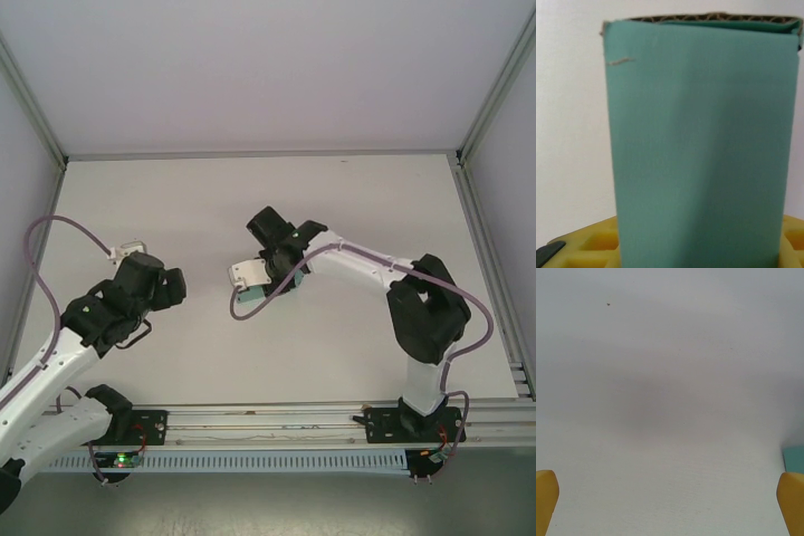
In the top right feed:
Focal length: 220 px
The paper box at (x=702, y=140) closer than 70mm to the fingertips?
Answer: Yes.
